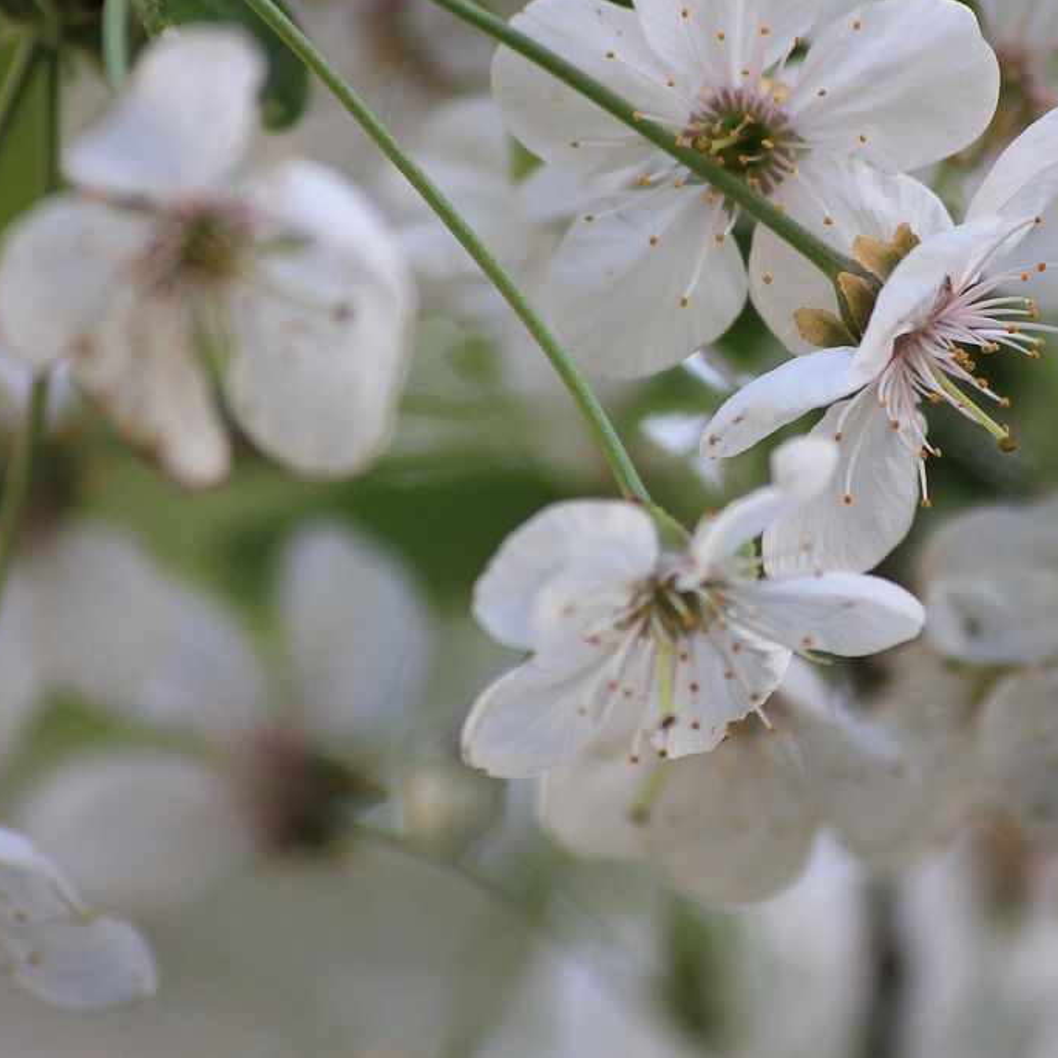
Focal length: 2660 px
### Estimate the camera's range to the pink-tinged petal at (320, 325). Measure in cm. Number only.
15.3

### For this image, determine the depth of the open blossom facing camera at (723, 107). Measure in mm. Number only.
138

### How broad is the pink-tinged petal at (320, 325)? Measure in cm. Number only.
1.0

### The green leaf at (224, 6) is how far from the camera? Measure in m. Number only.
0.137

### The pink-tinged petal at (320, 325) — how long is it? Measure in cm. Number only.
1.8

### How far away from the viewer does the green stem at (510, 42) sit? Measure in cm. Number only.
12.8

